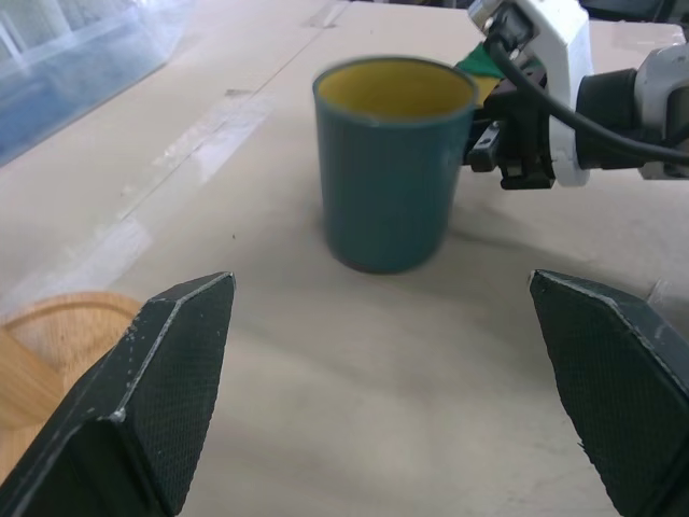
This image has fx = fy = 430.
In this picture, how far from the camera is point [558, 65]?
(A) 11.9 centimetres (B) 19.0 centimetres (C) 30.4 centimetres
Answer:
B
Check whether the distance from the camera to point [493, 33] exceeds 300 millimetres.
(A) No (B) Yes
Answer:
A
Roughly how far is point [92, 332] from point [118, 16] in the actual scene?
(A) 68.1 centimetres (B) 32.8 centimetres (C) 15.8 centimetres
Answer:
B
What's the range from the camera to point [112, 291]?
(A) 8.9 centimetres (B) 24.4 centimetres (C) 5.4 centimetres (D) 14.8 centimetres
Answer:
B
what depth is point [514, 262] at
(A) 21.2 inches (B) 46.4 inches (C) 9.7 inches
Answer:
C
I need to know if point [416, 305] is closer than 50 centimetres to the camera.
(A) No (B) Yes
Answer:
B
